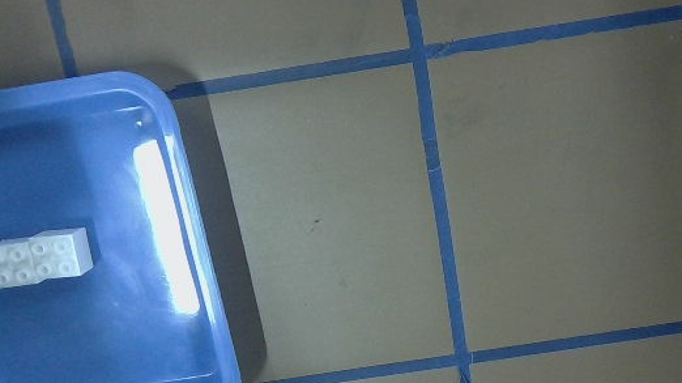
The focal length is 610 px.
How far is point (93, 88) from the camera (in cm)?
40.5
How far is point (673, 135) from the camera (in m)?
0.449
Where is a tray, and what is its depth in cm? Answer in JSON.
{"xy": [216, 361], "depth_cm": 48.2}
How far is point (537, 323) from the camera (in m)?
0.482
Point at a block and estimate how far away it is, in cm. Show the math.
Pixel: (47, 255)
Opposite edges: (39, 234), (47, 280)
Span in the image = √((47 − 39)² + (280 − 234)²) = 47 px
Actual span ≈ 3.4 cm
Distance from the camera = focal length × actual span / span in the image = 610 × 3.4 / 47 = 44.1 cm
